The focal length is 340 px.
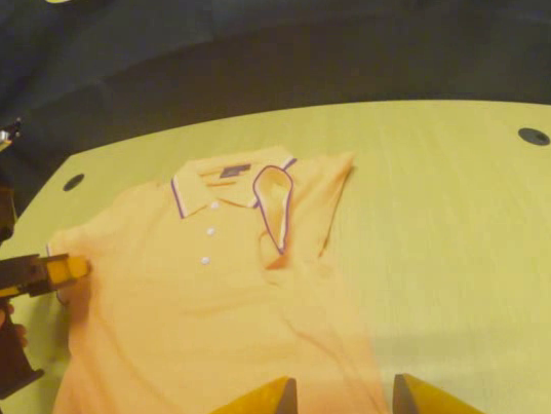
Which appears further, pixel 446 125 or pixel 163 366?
pixel 446 125

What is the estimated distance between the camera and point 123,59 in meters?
0.543

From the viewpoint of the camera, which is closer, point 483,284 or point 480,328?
point 480,328

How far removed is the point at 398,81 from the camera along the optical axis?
1.666 feet

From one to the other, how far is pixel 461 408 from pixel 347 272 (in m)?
0.188

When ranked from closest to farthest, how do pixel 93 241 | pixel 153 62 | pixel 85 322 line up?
pixel 85 322, pixel 93 241, pixel 153 62

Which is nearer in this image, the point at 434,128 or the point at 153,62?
the point at 434,128

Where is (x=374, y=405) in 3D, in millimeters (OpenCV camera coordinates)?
(60, 150, 175)

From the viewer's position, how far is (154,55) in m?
0.536

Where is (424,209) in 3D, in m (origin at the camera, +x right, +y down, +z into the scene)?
(0.153, 0.000, 0.314)

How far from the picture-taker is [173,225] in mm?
383

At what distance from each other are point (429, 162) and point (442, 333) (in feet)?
0.829

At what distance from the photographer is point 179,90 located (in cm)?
58.7

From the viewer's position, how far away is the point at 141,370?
0.791 ft

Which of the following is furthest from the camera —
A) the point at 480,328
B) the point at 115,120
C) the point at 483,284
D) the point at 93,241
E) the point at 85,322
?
the point at 115,120

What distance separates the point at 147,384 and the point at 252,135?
436 mm

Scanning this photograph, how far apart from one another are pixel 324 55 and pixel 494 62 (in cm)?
29.9

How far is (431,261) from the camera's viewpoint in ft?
0.855

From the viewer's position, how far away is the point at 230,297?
0.282m

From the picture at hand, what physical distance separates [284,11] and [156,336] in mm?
539

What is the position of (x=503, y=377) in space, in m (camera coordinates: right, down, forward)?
(0.156, 0.136, 0.160)

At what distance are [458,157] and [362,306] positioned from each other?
26.6cm

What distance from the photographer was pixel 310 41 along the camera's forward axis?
48.6 cm
